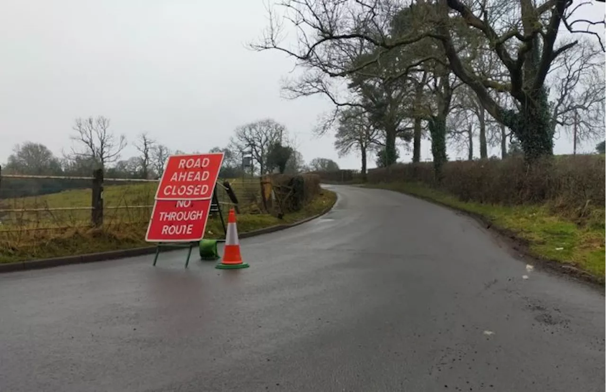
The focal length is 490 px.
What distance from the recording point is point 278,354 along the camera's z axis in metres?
4.70

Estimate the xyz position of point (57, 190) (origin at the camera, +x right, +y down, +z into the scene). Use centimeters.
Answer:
(-568, -13, 1138)

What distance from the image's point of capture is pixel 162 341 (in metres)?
5.06

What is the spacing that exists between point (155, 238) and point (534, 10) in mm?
15686

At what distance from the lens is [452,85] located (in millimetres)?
34219

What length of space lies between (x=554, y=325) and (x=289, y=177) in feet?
56.4

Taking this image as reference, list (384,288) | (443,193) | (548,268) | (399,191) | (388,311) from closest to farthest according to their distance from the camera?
(388,311) < (384,288) < (548,268) < (443,193) < (399,191)

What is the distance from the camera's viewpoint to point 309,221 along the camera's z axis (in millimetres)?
20562

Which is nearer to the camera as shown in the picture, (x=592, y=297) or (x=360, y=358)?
(x=360, y=358)

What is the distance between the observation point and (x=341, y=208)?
26.7m

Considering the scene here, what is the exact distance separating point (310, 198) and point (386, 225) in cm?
1054

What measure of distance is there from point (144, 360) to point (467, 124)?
66600 mm

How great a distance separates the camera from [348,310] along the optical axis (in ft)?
20.7

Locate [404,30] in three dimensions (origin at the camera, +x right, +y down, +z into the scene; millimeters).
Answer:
(4312, -7026, 20906)

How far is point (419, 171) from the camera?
40.0 m

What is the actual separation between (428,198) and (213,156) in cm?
2288

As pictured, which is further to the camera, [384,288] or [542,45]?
[542,45]

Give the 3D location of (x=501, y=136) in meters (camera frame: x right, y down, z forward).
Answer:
(25.50, -7.71, 63.38)

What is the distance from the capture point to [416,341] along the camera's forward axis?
5.09m

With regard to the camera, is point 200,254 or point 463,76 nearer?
point 200,254

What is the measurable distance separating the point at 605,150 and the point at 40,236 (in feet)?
178

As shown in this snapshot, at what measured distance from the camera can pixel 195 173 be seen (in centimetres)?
1055

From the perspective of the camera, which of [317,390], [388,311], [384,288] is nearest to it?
[317,390]
